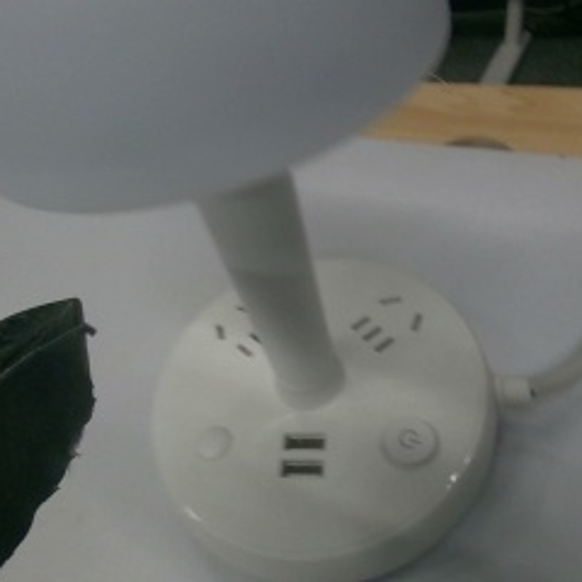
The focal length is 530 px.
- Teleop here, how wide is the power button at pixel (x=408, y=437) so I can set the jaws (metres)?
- I'd estimate 0.016 metres.
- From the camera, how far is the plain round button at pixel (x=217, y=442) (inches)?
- About 6.8 inches.
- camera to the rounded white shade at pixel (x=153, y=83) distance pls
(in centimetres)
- Roughly 6.3 centimetres.
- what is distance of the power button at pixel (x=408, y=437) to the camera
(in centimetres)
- The depth is 15.8 centimetres.
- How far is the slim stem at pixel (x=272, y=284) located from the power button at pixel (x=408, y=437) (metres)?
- It comes to 0.066 metres.
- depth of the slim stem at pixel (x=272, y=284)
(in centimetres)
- Maybe 13.3 centimetres.
